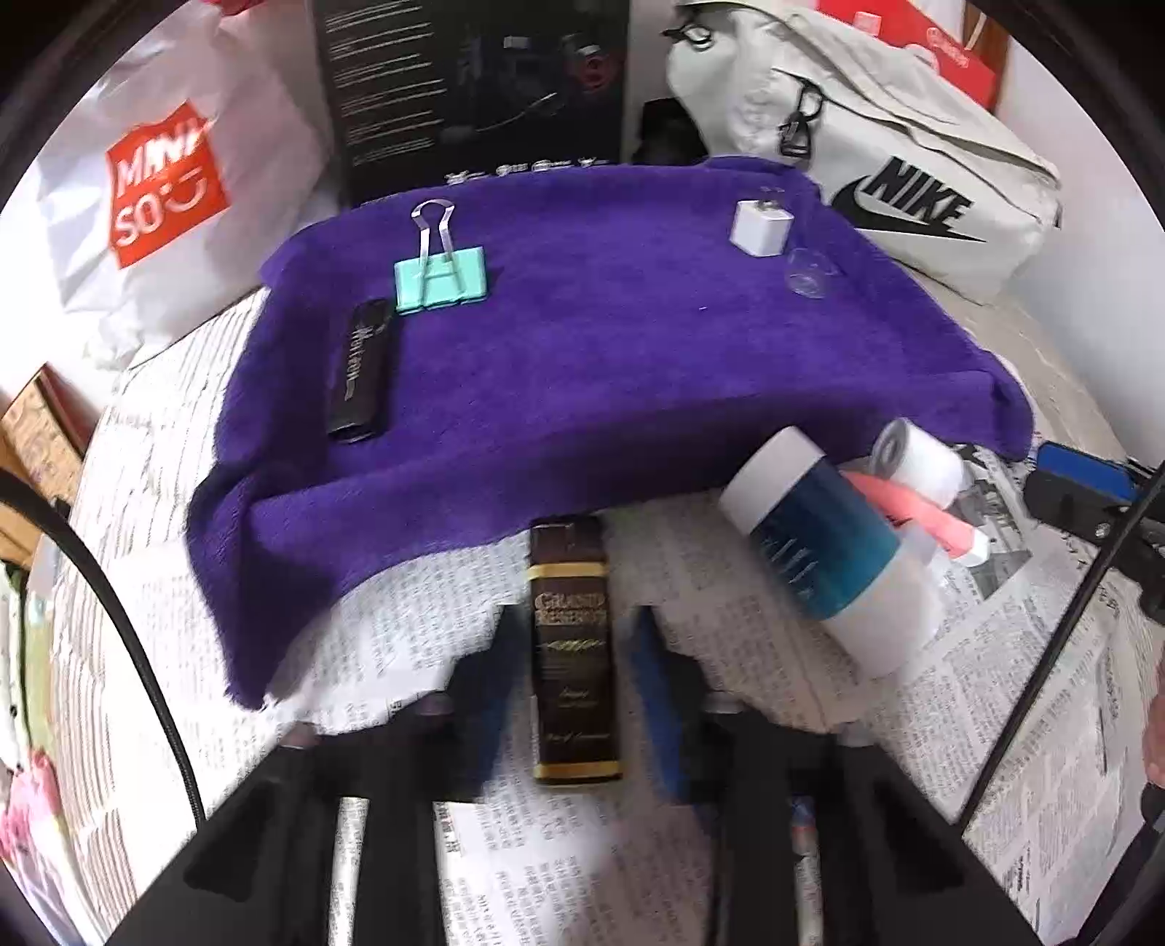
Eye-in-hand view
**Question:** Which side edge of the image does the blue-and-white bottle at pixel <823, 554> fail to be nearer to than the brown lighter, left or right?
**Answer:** Left.

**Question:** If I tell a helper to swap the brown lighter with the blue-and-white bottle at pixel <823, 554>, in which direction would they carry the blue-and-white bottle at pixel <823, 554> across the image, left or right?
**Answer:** Left.

